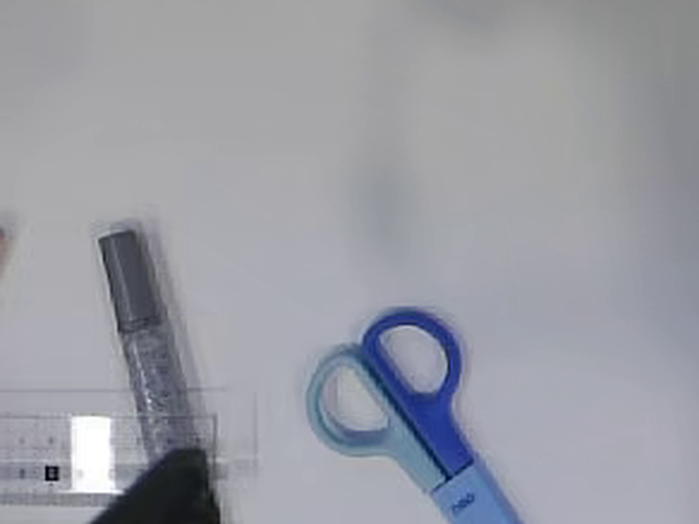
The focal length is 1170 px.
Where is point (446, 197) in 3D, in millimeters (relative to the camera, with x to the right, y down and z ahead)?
(32, -21, 382)

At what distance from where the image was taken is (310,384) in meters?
0.391

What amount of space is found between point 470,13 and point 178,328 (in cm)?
14.4

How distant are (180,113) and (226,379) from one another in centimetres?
9.1

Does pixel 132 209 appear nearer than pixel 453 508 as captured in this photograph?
No

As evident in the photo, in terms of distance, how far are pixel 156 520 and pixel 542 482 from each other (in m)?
0.287

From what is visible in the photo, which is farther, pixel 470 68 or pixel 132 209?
pixel 132 209

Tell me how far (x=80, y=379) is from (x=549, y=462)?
6.35 inches

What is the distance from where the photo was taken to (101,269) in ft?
1.354

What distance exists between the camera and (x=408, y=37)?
15.15 inches

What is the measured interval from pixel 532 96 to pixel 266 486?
156mm

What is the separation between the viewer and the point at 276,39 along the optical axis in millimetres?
396

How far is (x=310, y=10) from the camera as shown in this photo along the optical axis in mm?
393

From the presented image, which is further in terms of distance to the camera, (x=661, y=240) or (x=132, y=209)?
(x=132, y=209)

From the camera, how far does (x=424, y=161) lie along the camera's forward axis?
0.384 meters

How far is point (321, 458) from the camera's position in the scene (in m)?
0.394

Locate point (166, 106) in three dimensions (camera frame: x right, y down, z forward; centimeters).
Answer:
(-6.1, -5.3, 40.6)

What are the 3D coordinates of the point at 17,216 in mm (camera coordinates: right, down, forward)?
(-112, -16, 420)

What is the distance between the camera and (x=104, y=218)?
41.2cm

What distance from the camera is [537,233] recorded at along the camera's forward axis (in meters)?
0.375
